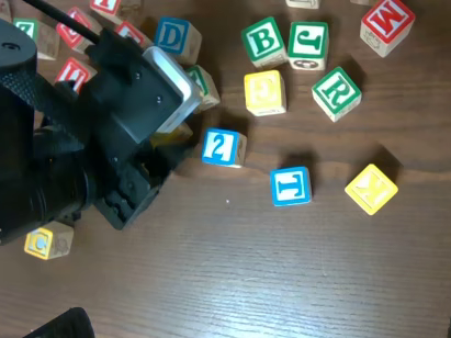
Q: Would a right-to-left scan of this photo reach the yellow-faced wooden cube seen at column 265, row 86 before the yellow cube seen at column 371, row 188?
A: No.
Q: If I poke the wooden block seen at column 335, row 91 on its right side, will it slide toward the centre of the photo?
A: Yes.
Q: If you scanned the image starting at its left edge, which would you reach last, the yellow cube seen at column 371, row 188 or the blue-lettered cube seen at column 291, row 188?
A: The yellow cube.
Q: The arm sets a ruler down so it separates the wooden block seen at column 335, row 91 from the yellow-faced wooden cube seen at column 265, row 86. Which side of the ruler is the yellow-faced wooden cube seen at column 265, row 86 on in the image, right or left?
A: Left.
